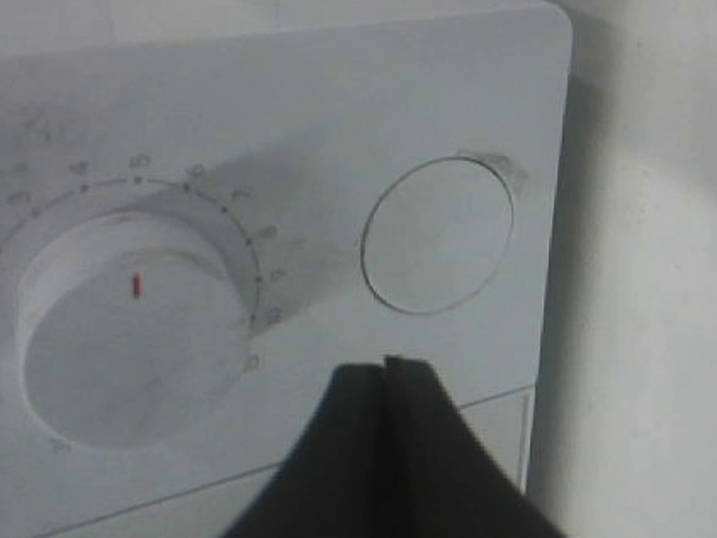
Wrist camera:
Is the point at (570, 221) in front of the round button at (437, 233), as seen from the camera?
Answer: no
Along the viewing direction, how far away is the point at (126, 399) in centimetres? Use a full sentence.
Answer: The estimated depth of the point at (126, 399) from the camera is 14.4 centimeters.
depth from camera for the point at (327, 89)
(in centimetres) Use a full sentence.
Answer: Measured from the camera, the point at (327, 89) is 15.0 centimeters away.
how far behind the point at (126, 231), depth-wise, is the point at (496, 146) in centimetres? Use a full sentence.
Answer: In this image, the point at (496, 146) is behind the point at (126, 231) by roughly 3.0 centimeters.
